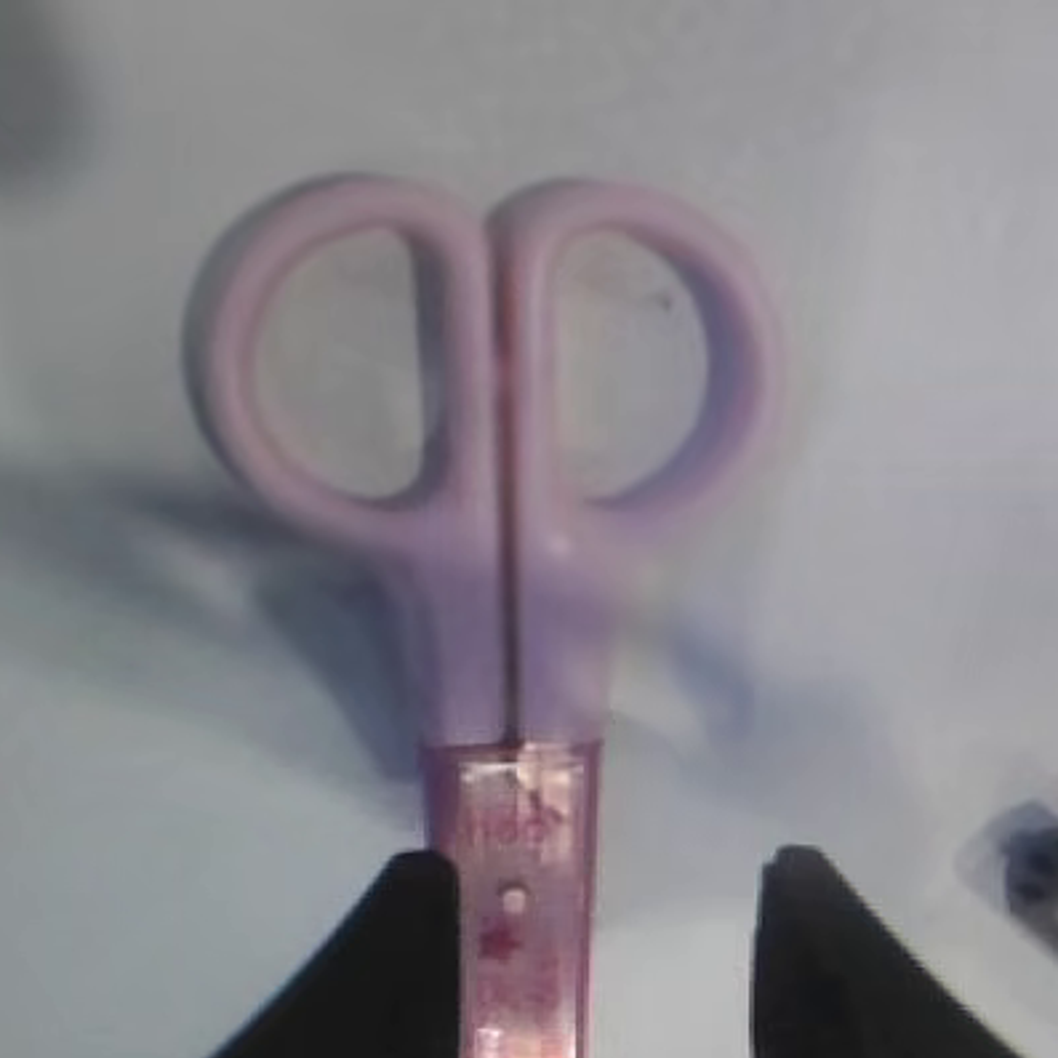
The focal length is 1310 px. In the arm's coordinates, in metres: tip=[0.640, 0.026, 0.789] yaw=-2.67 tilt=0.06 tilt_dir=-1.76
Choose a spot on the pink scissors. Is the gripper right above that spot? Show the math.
Pink scissors: at (505, 667)
Where the gripper would land: (602, 845)
Error right in the image ≈ -0.011 m
Error up in the image ≈ 0.019 m
Image right, in the arm's axes = (cos(yaw), sin(yaw)) = (cos(-2.67), sin(-2.67)) = (-0.891, -0.454)
Image up, in the arm's axes = (-sin(yaw), cos(yaw)) = (0.454, -0.891)
Move = error right × image right + error up × image up = -0.011 × (-0.891, -0.454) + 0.019 × (0.454, -0.891) = (0.018, -0.012) m
Target = tip + move = (0.640, 0.026) + (0.018, -0.012) = (0.658, 0.014) m
Distance to move = √(0.018² + (-0.012)²) = 0.022 m
Lined up (within 0.02 m)? 0.022 ≥ 0.02, so no
